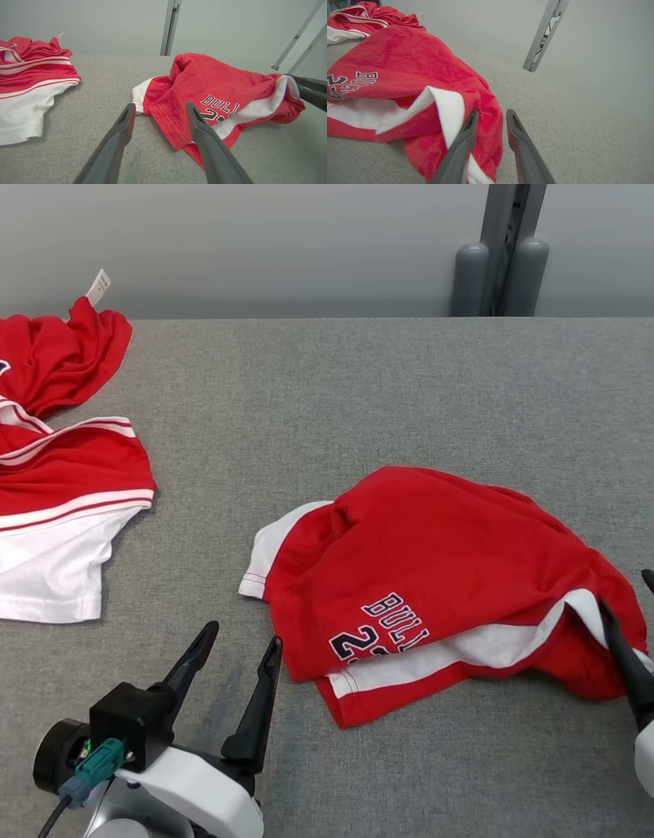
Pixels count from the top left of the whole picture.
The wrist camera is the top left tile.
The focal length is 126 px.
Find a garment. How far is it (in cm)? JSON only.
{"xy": [217, 84], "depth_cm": 19.8}
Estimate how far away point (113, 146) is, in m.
0.07
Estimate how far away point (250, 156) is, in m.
0.17
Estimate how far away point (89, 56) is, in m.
0.34
